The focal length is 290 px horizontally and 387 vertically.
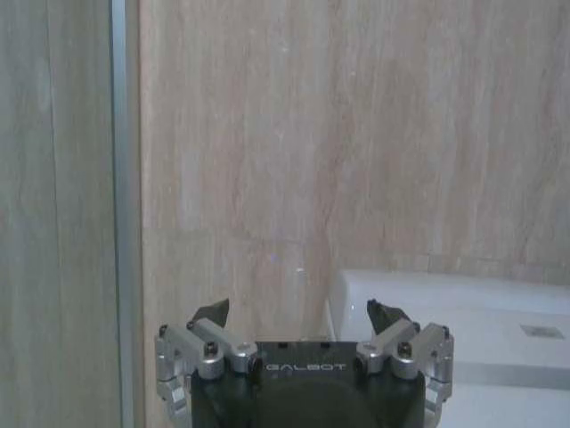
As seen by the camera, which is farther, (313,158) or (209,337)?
(313,158)

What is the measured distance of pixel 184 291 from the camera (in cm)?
59.3

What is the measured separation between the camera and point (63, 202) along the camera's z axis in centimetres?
52.5

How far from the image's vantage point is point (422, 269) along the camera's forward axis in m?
0.584

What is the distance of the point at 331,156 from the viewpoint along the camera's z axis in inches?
21.72

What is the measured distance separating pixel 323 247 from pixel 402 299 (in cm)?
19.2

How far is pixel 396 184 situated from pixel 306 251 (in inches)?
7.85

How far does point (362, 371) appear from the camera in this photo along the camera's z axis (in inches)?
4.55

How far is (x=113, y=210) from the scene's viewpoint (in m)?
0.531

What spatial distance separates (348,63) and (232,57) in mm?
210

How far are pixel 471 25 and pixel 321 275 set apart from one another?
1.460ft

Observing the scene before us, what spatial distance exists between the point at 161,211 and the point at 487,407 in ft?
1.720

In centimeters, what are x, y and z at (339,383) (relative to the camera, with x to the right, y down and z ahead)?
(1.9, 4.7, 10.9)

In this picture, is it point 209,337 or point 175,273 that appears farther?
point 175,273

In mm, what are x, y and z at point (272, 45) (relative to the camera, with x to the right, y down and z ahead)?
(-30, -233, 522)

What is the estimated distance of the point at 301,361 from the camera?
121 mm

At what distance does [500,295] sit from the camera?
0.399 metres

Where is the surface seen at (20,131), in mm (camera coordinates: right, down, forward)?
(-478, -116, 517)

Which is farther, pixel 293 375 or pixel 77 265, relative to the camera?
pixel 77 265

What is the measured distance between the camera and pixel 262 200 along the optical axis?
1.835 feet

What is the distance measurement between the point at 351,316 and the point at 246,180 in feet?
0.867
